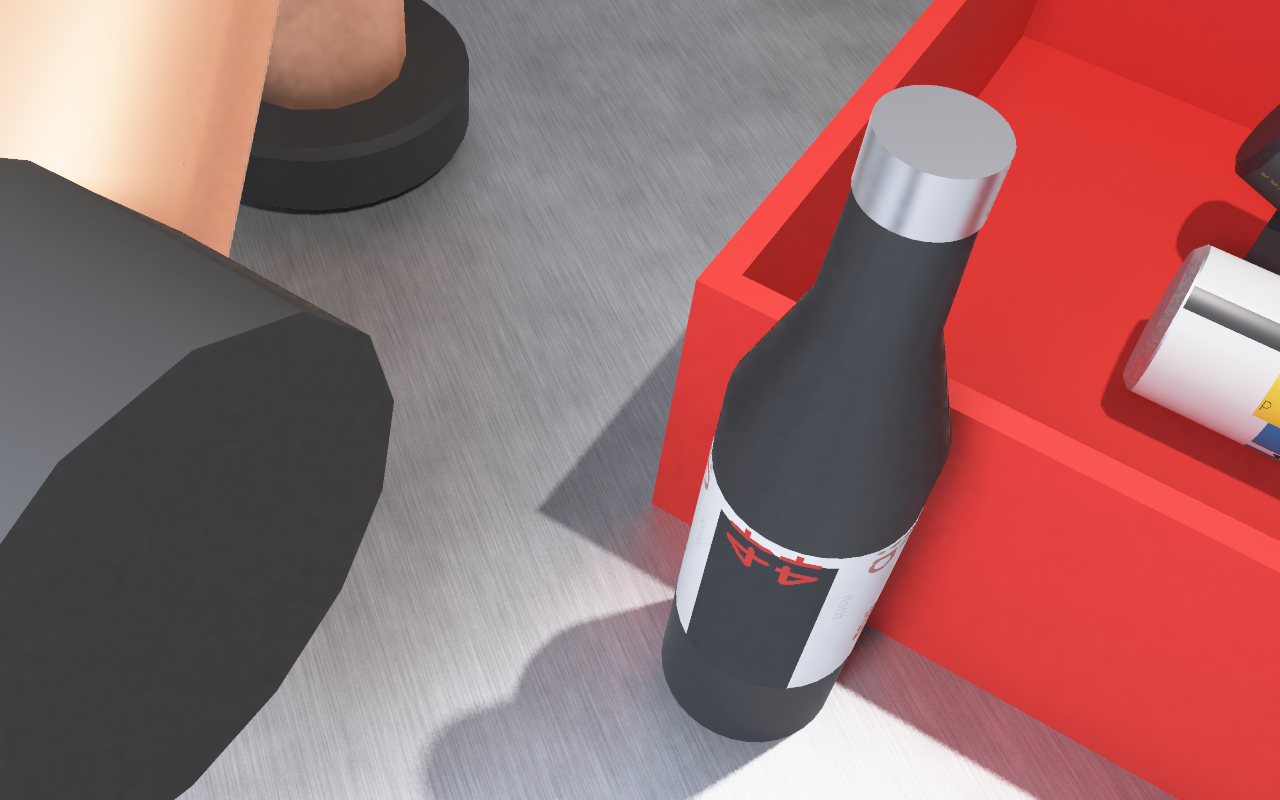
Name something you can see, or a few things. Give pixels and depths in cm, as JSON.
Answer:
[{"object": "bottle", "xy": [834, 428], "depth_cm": 29.4}]

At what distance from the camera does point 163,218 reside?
0.223m

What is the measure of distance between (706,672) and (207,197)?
0.221 m

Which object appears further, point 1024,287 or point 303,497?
point 1024,287

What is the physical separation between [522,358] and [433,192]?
0.349ft

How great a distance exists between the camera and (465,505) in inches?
18.02

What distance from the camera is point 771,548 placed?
1.068 feet

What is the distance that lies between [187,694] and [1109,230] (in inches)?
19.68

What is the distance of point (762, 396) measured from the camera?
30.5 centimetres

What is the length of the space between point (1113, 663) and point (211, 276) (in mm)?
307

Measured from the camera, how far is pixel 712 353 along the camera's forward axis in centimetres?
39.3

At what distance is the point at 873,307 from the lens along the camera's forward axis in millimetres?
272

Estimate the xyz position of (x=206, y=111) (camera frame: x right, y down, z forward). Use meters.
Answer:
(-0.084, -0.056, 0.240)

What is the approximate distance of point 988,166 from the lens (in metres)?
0.246

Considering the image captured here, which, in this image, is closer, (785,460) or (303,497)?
(303,497)

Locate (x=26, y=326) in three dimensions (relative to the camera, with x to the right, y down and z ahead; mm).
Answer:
(-85, -10, 171)

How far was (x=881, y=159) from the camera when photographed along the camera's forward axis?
0.248 m

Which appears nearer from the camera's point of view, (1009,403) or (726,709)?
(726,709)
